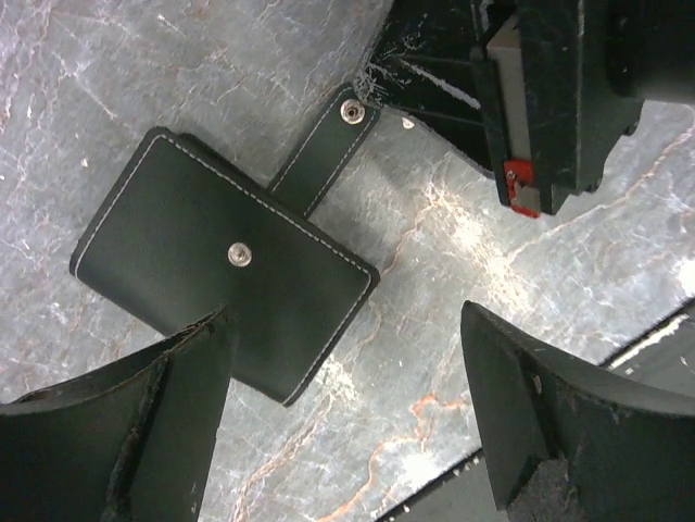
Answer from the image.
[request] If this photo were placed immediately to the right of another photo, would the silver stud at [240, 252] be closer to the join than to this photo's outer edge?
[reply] yes
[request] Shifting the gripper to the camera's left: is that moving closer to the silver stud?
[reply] yes
